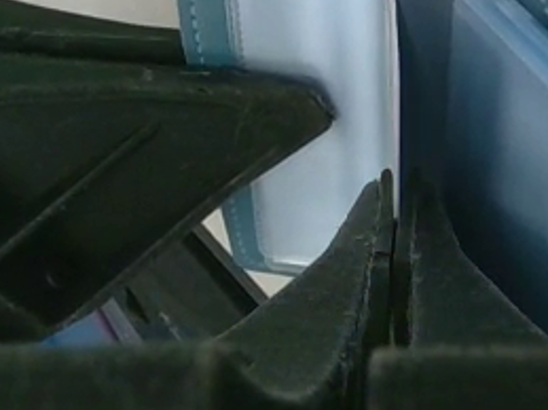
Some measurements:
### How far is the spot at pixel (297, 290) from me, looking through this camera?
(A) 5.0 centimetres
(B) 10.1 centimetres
B

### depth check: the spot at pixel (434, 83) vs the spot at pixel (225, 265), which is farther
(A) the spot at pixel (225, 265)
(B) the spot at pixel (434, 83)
A

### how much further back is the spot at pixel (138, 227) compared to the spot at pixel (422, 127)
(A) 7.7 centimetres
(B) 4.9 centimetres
B

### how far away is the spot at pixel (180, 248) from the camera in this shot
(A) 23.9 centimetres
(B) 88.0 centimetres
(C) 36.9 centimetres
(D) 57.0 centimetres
C

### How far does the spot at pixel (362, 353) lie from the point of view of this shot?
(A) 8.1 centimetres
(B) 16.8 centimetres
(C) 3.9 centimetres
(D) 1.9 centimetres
A

